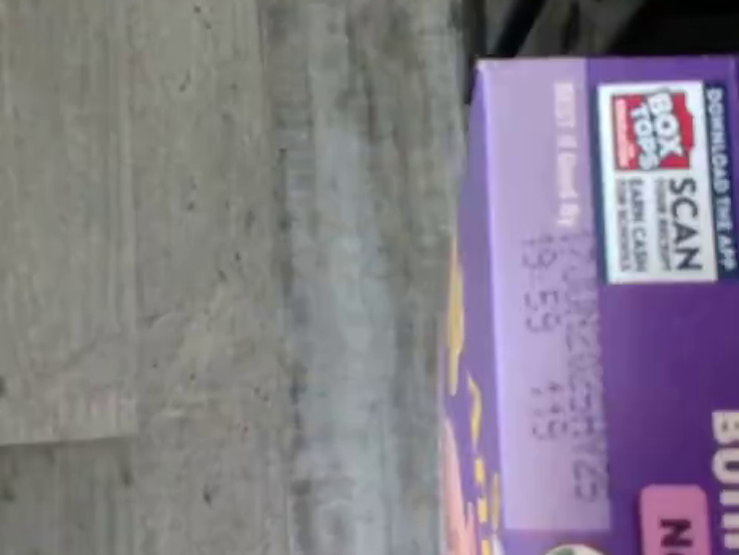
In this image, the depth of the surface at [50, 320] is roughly 39.7cm.
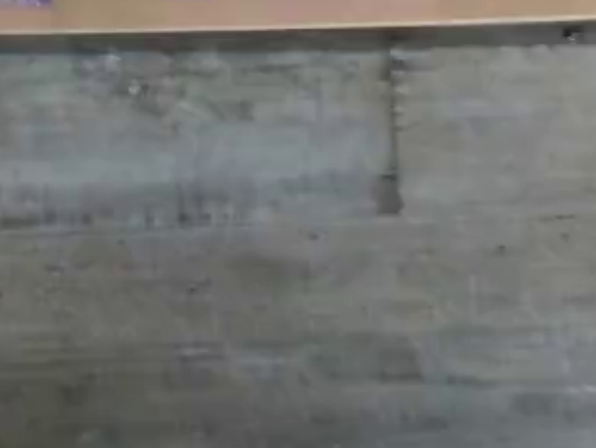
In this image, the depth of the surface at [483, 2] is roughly 55.9cm.
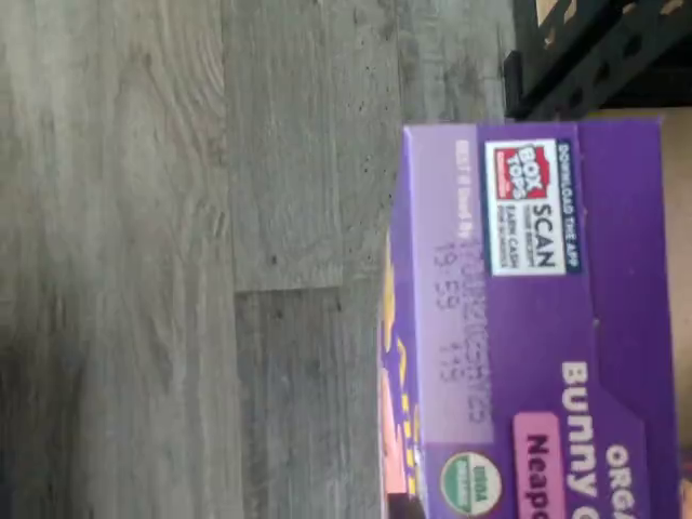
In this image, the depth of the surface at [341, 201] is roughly 52.0cm.
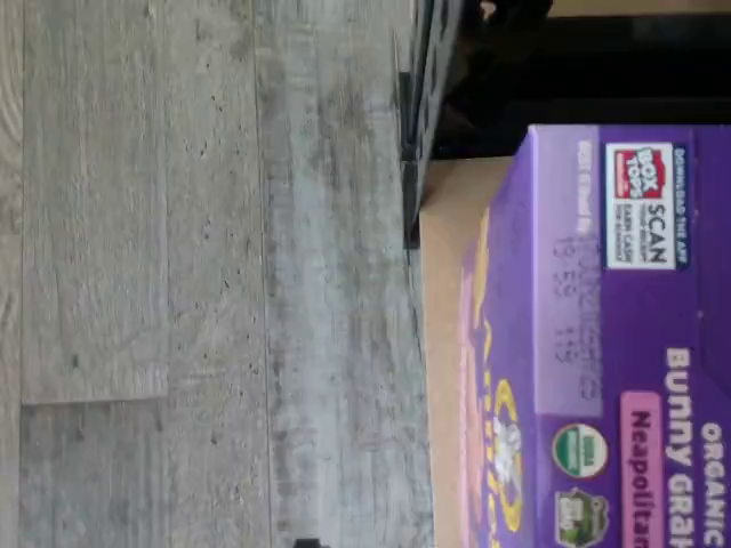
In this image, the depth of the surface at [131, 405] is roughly 39.9cm.
